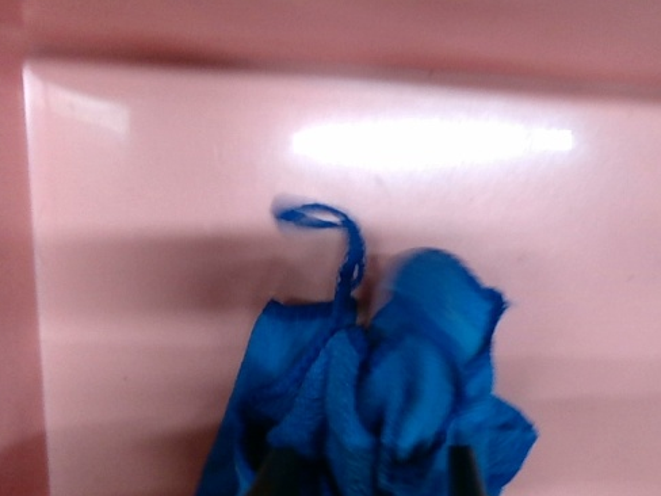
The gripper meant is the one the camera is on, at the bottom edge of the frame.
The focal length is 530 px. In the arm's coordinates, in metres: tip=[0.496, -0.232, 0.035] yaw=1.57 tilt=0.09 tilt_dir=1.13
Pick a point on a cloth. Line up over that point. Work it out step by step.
Cloth: pixel (373, 401)
Going straight down, the gripper lands at: (371, 473)
Gap right in the picture ≈ 0.001 m
Gap up in the picture ≈ 0.027 m
Picture right, in the arm's axes = (cos(yaw), sin(yaw)) = (cos(1.57), sin(1.57)) = (0.001, 1.000)
Picture up, in the arm's axes = (-sin(yaw), cos(yaw)) = (-1.000, 0.001)
Move = gap right · picture right + gap up · picture up = 0.001 · (0.001, 1.000) + 0.027 · (-1.000, 0.001) = (-0.027, 0.001) m
Target = tip + move = (0.496, -0.232) + (-0.027, 0.001) = (0.469, -0.231) m
Distance to move = √((-0.027)² + 0.001²) = 0.027 m
Lined up before the move (within 0.02 m)? 0.027 ≥ 0.02, so no
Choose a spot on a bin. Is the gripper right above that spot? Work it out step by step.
Bin: pixel (606, 128)
Going straight down, the gripper lands at: (371, 473)
Gap right in the picture ≈ 0.086 m
Gap up in the picture ≈ 0.109 m
Picture right, in the arm's axes = (cos(yaw), sin(yaw)) = (cos(1.57), sin(1.57)) = (0.001, 1.000)
Picture up, in the arm's axes = (-sin(yaw), cos(yaw)) = (-1.000, 0.001)
Move = gap right · picture right + gap up · picture up = 0.086 · (0.001, 1.000) + 0.109 · (-1.000, 0.001) = (-0.109, 0.086) m
Target = tip + move = (0.496, -0.232) + (-0.109, 0.086) = (0.387, -0.146) m
Distance to move = √((-0.109)² + 0.086²) = 0.139 m
Lined up (within 0.02 m)? 0.139 ≥ 0.02, so no
